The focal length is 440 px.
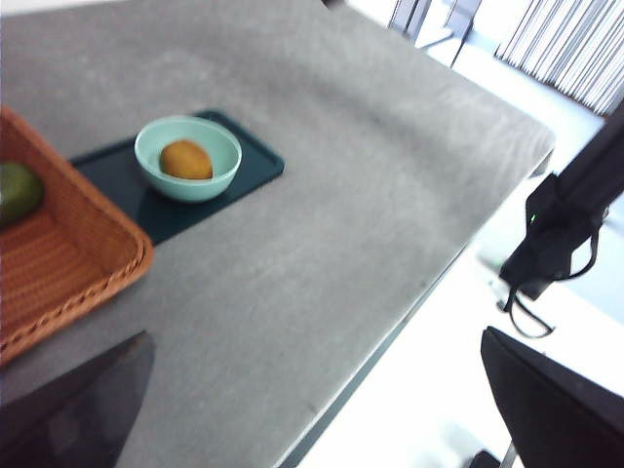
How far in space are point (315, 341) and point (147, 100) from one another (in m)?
0.45

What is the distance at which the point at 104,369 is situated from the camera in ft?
0.33

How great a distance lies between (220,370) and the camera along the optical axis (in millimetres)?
415

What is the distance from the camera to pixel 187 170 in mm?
527

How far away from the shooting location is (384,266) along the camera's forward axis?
55.7 centimetres

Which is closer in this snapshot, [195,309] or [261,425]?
[261,425]

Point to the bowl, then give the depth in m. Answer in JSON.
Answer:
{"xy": [196, 190], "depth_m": 0.519}

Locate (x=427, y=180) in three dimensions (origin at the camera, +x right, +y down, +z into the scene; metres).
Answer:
(0.173, -0.086, 0.708)

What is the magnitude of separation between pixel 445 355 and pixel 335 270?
15.5cm

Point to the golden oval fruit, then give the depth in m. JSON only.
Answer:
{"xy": [186, 159], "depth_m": 0.531}

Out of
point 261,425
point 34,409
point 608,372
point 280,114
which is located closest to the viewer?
point 34,409

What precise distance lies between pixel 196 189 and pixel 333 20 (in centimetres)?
70.2

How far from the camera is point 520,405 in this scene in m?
0.10

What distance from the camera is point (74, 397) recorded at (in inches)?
3.51

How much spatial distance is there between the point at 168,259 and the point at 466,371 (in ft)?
1.13

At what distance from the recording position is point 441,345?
496mm

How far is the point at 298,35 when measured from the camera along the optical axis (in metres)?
0.94

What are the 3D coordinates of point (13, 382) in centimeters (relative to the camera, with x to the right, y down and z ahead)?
(-25.2, 12.2, 36.4)

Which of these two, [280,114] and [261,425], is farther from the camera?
[280,114]
